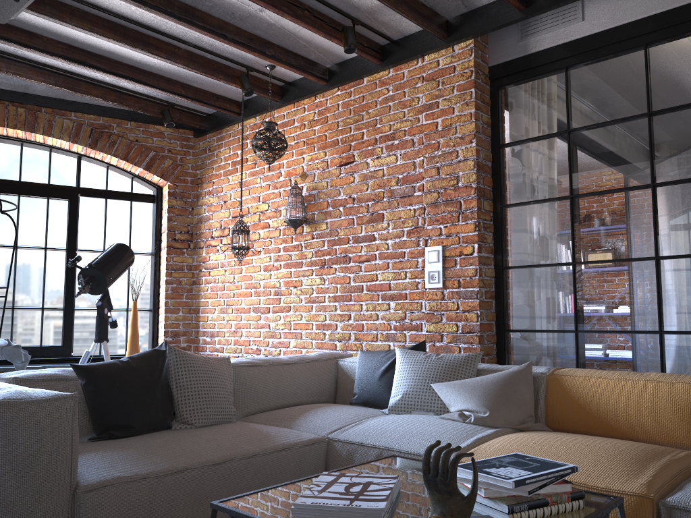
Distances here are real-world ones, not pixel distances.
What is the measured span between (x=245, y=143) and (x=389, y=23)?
1.79 meters

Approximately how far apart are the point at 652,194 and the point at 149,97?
3.83 metres

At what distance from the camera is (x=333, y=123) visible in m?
4.37

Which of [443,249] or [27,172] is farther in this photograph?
[27,172]

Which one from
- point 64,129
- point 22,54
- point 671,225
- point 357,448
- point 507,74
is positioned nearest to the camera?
point 357,448

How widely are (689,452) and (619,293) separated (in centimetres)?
104

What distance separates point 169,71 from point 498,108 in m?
2.44

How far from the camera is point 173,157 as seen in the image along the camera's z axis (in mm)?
5477

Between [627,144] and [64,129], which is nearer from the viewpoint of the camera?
[627,144]

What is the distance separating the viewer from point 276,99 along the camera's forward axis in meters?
4.70

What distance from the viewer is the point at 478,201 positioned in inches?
139

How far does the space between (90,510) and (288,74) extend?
348 cm

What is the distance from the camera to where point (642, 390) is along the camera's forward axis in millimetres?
2515

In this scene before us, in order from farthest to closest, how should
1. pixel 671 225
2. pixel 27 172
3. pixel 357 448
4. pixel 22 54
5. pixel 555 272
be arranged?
1. pixel 27 172
2. pixel 22 54
3. pixel 555 272
4. pixel 671 225
5. pixel 357 448

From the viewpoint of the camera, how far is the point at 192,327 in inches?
213

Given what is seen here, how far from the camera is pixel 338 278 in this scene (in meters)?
4.23

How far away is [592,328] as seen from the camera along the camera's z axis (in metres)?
3.22

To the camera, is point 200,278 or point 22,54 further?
point 200,278

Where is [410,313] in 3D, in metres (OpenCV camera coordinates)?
(0.41, 0.32, 3.79)

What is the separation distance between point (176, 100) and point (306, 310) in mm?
2158

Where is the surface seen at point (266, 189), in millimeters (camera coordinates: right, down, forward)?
(-642, -597, 4843)

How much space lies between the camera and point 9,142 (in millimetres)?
5091

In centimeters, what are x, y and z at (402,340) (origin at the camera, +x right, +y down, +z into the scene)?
(36, 49, 381)
